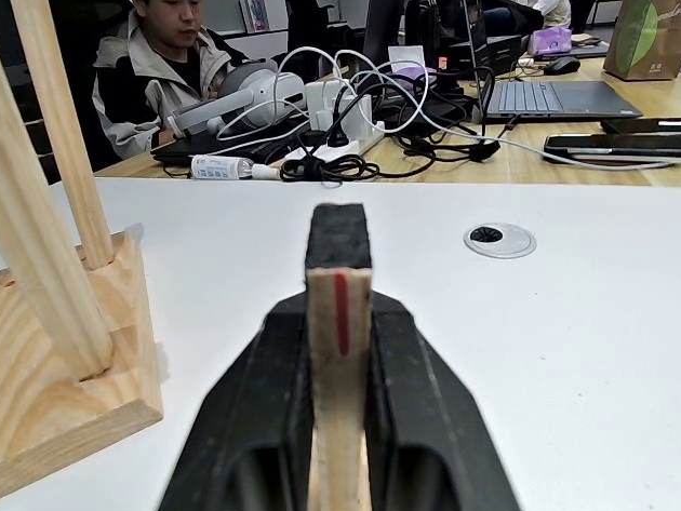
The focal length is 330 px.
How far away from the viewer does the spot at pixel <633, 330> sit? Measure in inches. Around 8.0 inches.
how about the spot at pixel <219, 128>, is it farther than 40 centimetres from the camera Yes.
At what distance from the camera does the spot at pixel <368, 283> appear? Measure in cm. Around 6.1 centimetres.
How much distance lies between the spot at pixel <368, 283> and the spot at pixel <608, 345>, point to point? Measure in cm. Around 21.3 centimetres.
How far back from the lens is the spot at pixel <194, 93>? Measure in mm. Around 1075 millimetres.
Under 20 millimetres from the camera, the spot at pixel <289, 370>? No.
